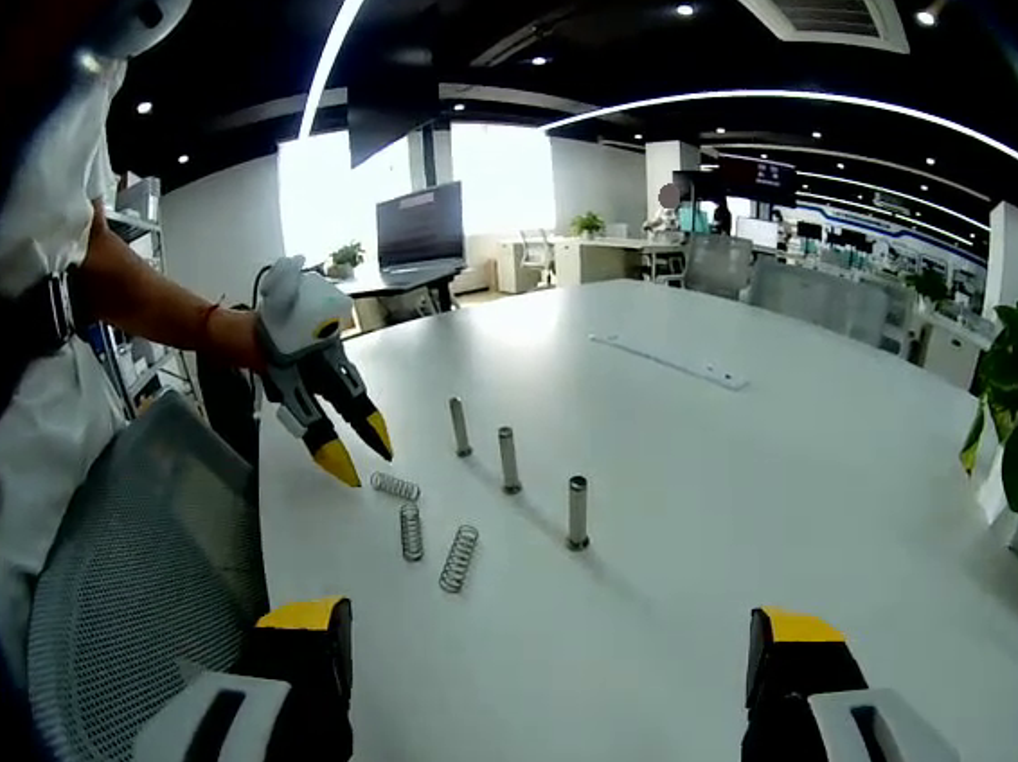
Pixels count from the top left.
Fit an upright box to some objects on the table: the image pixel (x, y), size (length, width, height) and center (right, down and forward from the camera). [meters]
1. metal pin: [578, 486]; [0.013, 0.009, 0.058]; [0.047, 0.092, 0.239] m

